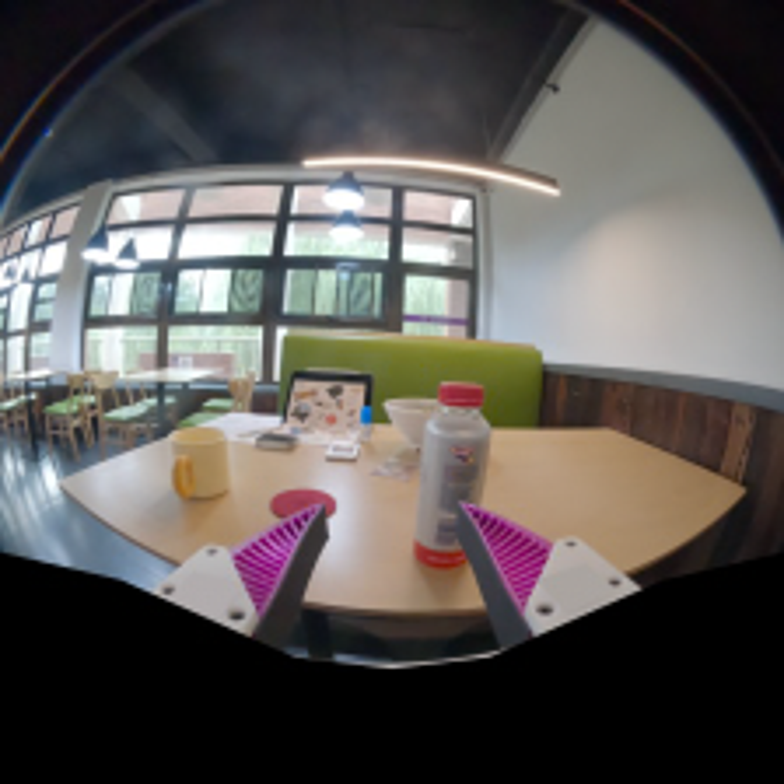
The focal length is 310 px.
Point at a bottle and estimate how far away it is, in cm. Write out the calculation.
Location: (456, 446)
Edge pixels: (422, 470), (481, 479)
Apparent span = √((481 - 422)² + (479 - 470)²) = 60 px
True span ≈ 5.1 cm
Depth = focal length · true span / apparent span = 310 · 5.1 / 60 = 26.4 cm
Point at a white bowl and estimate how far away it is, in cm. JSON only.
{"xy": [411, 414], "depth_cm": 59.6}
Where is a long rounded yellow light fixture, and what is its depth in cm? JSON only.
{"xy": [509, 176], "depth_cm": 101.1}
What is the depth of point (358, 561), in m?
0.262
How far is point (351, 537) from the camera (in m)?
0.306
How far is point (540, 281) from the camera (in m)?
1.685
